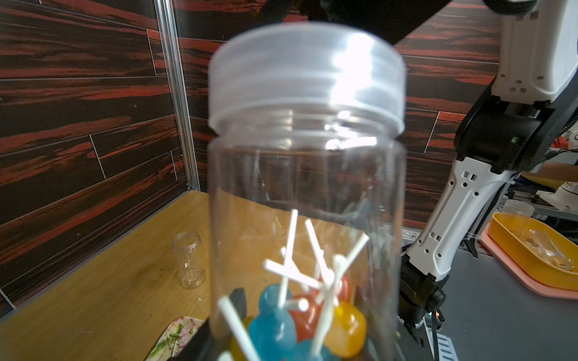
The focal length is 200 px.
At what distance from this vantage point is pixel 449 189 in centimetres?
30.9

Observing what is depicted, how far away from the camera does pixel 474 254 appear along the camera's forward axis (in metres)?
0.599

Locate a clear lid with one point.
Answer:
(306, 78)

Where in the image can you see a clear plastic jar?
(306,187)

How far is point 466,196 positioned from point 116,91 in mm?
785

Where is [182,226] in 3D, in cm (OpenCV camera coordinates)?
(-34.9, 12.7, 62.0)

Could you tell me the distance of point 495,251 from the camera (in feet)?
1.967

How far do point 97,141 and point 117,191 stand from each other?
13.1 centimetres

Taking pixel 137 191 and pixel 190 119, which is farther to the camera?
pixel 190 119

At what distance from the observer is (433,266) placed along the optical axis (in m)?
0.332

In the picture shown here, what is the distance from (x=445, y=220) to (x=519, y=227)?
57.0 centimetres

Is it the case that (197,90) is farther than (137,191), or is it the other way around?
(197,90)

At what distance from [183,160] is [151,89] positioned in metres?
0.250

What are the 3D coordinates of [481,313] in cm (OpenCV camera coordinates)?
(42.0, 27.9, 45.8)

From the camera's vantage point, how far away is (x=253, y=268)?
60mm

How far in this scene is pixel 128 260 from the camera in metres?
0.503

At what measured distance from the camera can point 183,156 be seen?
779 millimetres

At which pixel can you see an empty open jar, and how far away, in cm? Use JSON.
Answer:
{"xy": [188, 262], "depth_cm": 41.8}

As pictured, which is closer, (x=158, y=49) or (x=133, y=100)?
(x=133, y=100)

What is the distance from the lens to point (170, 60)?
2.138ft
